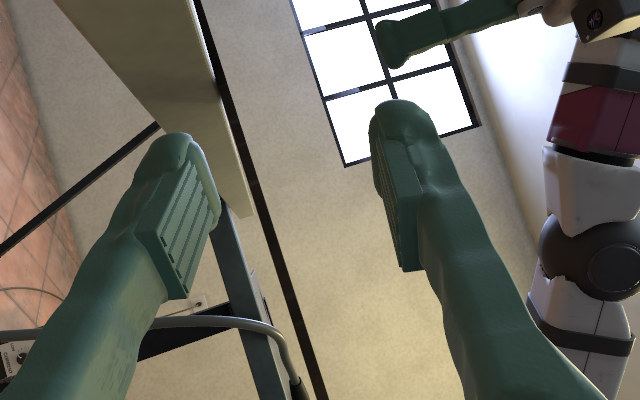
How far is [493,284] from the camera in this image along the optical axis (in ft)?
0.25

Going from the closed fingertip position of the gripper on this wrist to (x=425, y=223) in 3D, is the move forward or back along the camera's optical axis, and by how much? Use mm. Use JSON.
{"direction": "back", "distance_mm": 40}

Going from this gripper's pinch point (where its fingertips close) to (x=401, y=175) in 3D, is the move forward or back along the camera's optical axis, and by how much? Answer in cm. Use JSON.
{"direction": "back", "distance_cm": 3.2}

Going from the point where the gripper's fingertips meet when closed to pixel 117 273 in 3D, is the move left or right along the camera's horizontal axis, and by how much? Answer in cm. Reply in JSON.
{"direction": "left", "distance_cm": 3.3}

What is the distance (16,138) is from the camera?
235.0 cm

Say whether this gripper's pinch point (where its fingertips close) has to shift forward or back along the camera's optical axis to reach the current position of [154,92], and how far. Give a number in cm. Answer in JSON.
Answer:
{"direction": "forward", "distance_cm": 8.2}

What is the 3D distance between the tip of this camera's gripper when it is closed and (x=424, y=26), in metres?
0.20

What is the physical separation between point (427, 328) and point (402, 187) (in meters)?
2.92

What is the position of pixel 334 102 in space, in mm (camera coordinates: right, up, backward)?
(92, 616, -3002)

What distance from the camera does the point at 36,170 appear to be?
2.46 metres

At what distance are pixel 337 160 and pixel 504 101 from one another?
1.05m

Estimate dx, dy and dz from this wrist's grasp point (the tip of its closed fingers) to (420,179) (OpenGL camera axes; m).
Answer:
(0.030, -0.005, 0.033)

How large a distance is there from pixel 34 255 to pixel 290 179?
1.37m

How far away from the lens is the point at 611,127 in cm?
34.6

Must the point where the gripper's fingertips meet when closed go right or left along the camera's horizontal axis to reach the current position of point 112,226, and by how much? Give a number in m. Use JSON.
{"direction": "left", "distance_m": 0.040}

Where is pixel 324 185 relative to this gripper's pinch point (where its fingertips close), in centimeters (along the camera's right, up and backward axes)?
(3.5, 7.8, -273.2)

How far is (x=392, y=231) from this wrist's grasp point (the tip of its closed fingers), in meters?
0.04

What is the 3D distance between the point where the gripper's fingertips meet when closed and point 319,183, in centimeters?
273.2

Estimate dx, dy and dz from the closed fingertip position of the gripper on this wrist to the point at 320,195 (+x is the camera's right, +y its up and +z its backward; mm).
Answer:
(11, 17, -2723)

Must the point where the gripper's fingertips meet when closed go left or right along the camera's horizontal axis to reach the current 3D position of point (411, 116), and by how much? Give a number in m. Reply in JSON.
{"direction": "right", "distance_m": 0.031}
